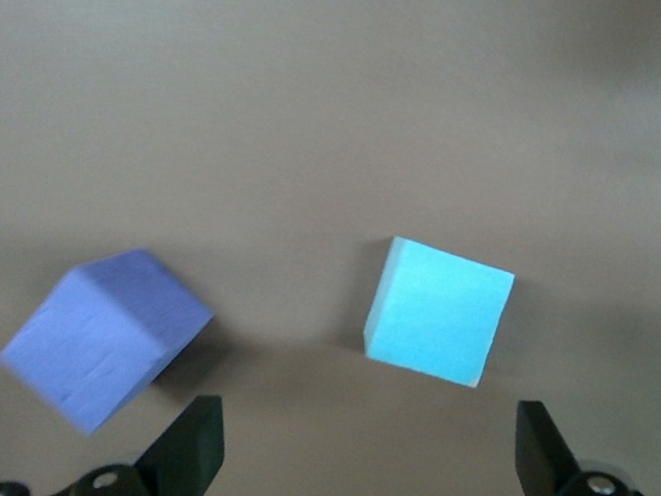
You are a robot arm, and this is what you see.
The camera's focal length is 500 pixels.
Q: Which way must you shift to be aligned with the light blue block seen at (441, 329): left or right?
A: Right
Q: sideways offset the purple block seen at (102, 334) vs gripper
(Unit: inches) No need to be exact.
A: Left 5in
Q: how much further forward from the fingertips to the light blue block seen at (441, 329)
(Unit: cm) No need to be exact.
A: Approx. 8cm
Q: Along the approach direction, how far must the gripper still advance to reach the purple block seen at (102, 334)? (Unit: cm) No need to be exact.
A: Approx. 7cm
